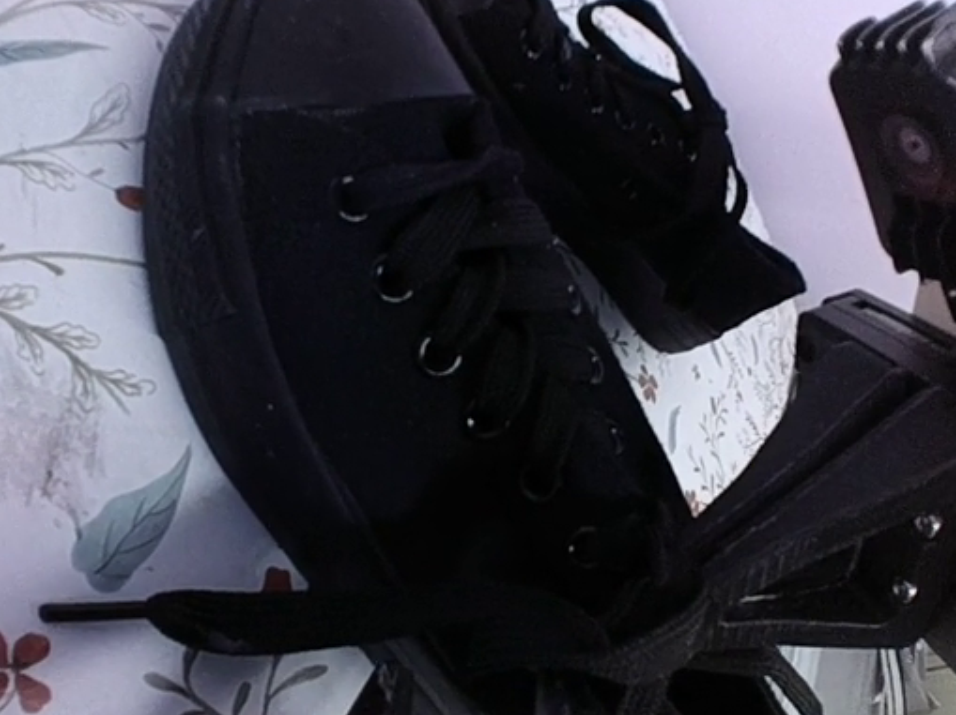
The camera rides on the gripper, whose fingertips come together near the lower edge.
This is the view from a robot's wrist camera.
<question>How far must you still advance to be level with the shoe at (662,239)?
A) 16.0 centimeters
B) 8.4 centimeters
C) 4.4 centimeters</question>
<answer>A</answer>
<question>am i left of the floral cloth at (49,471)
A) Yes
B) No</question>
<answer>B</answer>
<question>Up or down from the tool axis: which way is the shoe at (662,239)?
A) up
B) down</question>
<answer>A</answer>
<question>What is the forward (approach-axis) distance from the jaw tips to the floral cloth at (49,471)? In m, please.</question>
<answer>0.010 meters</answer>
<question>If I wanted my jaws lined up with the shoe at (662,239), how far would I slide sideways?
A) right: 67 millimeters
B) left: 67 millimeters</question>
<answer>A</answer>
